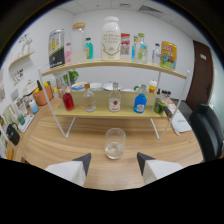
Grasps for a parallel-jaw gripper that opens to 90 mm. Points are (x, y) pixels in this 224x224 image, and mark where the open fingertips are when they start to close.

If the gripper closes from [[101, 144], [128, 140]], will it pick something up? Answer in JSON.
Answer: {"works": true}

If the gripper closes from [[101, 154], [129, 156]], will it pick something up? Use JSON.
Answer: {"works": false, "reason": "misses"}

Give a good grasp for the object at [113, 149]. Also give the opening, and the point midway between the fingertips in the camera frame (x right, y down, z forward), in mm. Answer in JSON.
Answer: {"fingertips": [[102, 140], [128, 141]], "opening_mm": 84, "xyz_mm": [11, 92, 269]}

